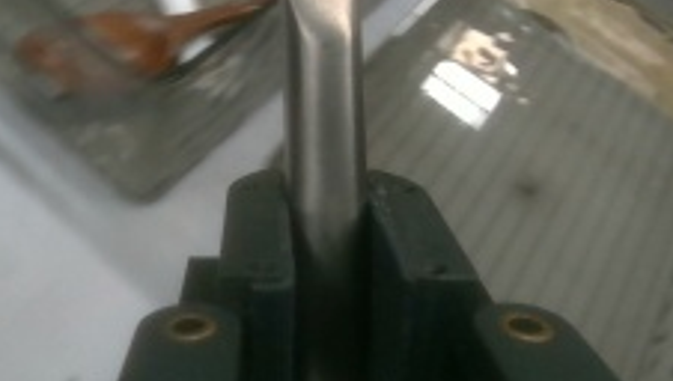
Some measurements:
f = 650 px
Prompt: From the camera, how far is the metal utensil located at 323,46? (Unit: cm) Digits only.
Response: 9.5

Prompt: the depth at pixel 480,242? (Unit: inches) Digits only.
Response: 11.0

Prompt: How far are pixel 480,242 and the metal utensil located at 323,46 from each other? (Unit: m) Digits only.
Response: 0.199

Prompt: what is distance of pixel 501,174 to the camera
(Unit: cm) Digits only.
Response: 30.3

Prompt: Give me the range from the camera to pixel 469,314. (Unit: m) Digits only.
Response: 0.074

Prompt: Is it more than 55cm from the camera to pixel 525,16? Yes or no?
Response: No.

